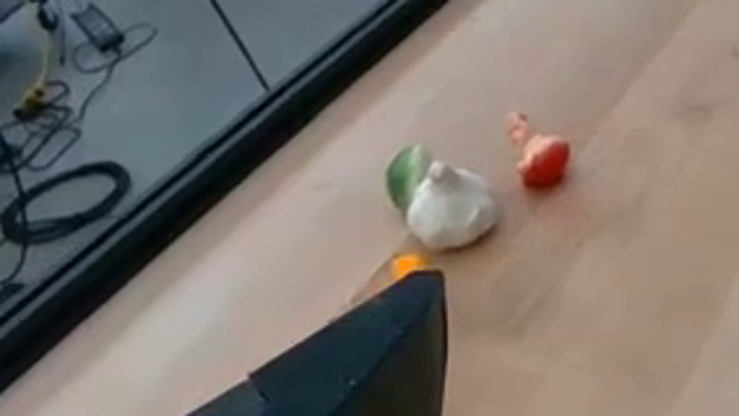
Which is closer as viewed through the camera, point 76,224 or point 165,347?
point 165,347

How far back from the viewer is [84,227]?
82.66 inches

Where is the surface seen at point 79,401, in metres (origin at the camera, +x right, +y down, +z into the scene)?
(-0.110, 0.075, 0.363)

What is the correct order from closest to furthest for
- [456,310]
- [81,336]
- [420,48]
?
[456,310]
[81,336]
[420,48]

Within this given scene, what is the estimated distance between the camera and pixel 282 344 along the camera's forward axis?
13.73 inches

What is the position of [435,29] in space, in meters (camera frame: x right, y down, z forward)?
(0.041, -0.108, 0.512)

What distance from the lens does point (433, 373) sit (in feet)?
0.325

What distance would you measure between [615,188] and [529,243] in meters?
0.046

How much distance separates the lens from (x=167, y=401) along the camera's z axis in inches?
13.61

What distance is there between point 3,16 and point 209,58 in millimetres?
852

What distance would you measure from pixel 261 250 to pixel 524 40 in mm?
189

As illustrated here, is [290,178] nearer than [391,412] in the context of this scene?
No

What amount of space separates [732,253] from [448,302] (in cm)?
11.1

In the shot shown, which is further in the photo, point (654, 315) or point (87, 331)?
point (87, 331)

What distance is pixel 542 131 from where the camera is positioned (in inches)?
15.68

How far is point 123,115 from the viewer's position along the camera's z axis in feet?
8.189

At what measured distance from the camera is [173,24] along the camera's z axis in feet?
9.560

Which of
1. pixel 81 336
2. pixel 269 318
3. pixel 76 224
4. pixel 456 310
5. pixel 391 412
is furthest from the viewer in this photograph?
pixel 76 224

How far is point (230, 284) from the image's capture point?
15.25 inches

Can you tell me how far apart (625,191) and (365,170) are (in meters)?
0.132

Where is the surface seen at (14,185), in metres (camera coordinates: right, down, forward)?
(-0.879, -0.060, 2.375)

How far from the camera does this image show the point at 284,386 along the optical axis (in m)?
0.077

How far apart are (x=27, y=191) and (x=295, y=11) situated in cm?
91.7
